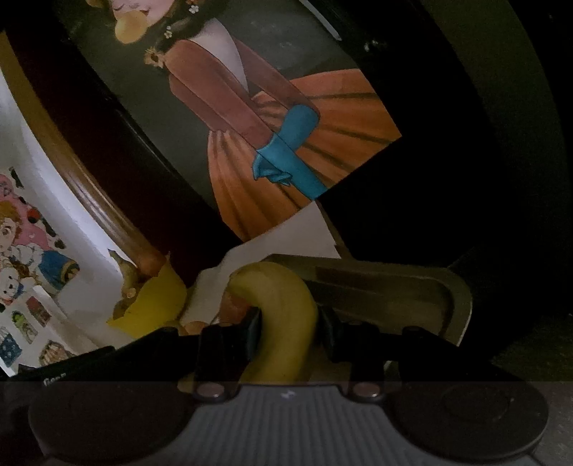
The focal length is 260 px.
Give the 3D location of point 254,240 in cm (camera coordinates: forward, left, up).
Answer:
(55.4, 7.2, 1.8)

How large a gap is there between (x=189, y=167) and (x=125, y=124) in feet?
0.879

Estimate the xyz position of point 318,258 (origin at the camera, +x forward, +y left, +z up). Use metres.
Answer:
(0.280, -0.031, -0.011)

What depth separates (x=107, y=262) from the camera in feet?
1.914

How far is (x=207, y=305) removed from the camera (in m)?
0.456

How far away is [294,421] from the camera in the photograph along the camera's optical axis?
0.148ft

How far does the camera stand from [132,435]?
0.116 ft

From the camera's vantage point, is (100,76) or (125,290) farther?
(100,76)

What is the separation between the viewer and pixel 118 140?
65.3 centimetres

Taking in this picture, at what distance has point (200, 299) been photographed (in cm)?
50.3

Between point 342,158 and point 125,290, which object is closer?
point 125,290

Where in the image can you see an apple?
(233, 308)

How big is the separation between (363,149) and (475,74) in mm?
410

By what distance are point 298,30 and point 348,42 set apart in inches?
5.86

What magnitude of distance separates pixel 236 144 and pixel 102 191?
38.8 cm

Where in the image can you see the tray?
(455,301)

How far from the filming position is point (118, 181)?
1.922 ft

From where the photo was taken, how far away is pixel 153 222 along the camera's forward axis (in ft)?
2.117

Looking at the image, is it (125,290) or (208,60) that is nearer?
(125,290)
